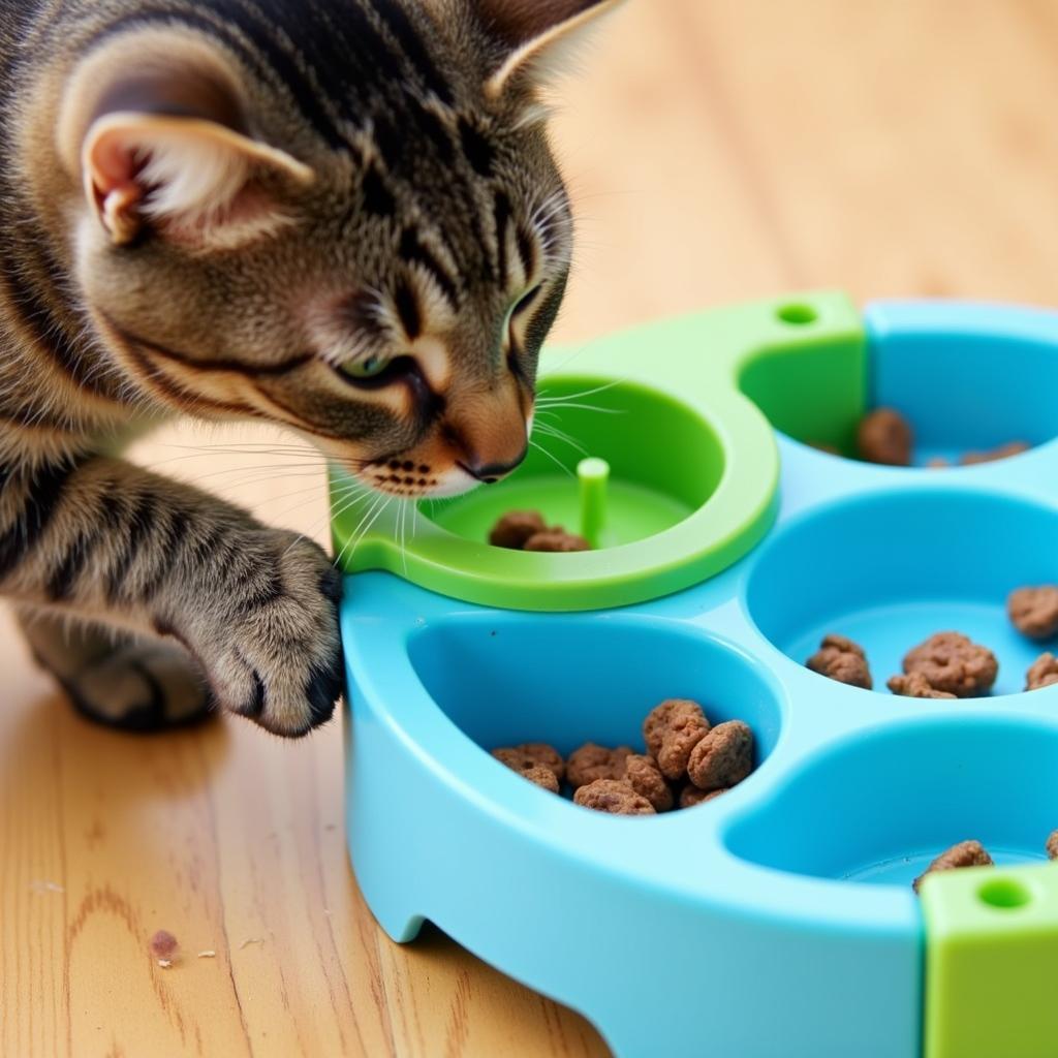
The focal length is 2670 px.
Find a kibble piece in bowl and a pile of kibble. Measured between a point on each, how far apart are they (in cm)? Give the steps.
Kibble piece in bowl: at (954, 664), depth: about 54.4 cm
Pile of kibble: at (649, 775), depth: about 51.8 cm
Difference across the image: about 6.6 cm
Depth difference = 54.4 - 51.8 = 2.6 cm
Total distance = sqrt(difference across the image^2 + depth difference^2) = sqrt(6.6^2 + 2.6^2) = 7.1 cm
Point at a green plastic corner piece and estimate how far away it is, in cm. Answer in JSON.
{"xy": [653, 458], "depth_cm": 59.8}
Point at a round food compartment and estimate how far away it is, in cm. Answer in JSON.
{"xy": [586, 678], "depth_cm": 53.8}
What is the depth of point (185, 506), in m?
0.546
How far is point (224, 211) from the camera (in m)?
0.478
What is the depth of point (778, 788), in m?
0.490
